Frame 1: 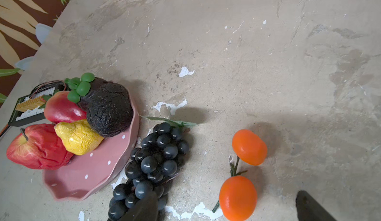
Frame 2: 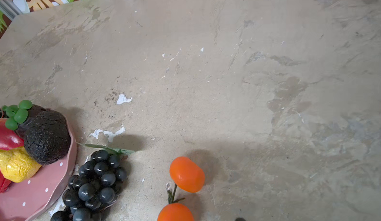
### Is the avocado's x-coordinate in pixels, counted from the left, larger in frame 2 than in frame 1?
no

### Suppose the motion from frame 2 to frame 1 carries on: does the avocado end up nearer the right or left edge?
right

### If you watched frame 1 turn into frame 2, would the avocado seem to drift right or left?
left

